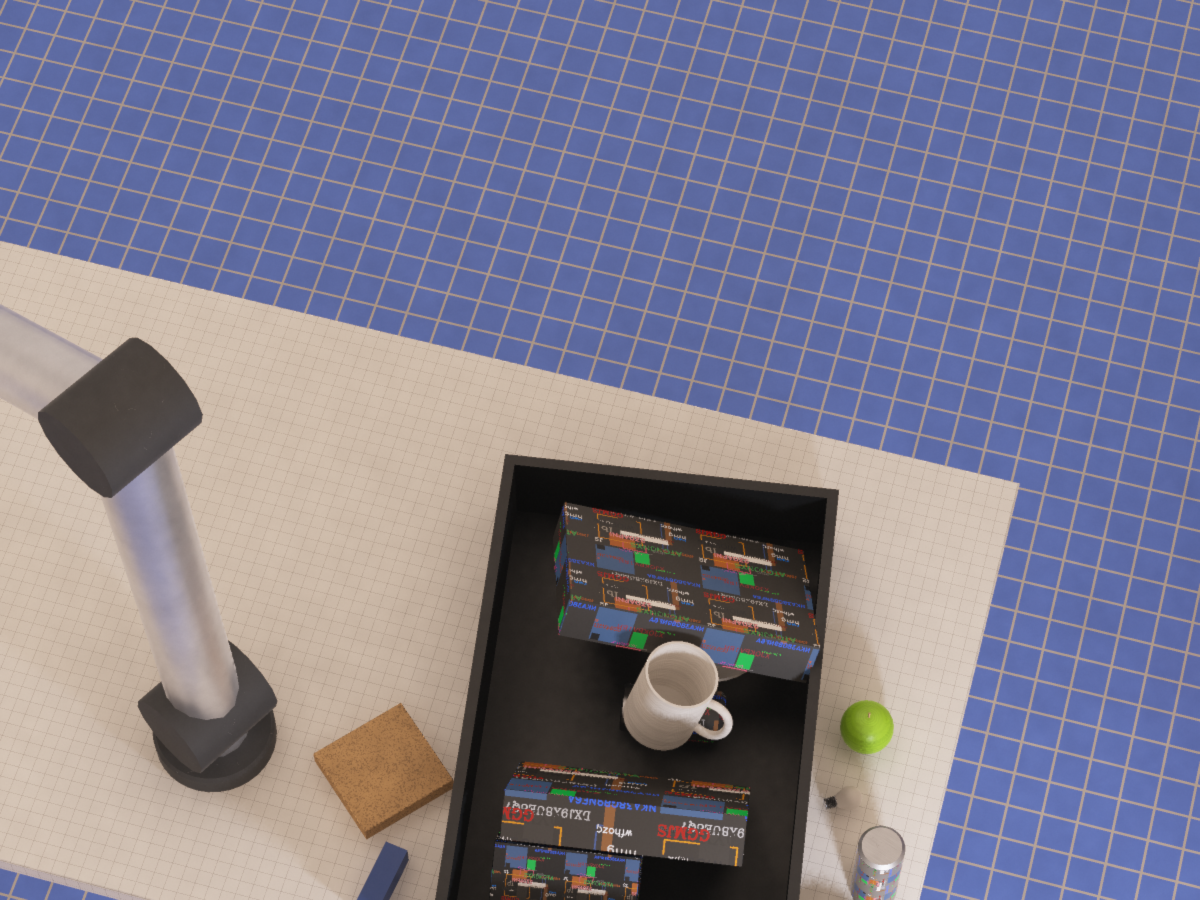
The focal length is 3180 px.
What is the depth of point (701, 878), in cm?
365.2
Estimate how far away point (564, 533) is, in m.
3.701
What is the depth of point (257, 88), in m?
4.951
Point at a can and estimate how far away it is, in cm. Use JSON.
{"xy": [877, 864], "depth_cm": 352.1}
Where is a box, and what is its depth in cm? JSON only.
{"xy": [626, 813], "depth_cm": 349.5}
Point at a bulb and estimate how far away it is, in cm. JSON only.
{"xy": [844, 799], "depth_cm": 367.7}
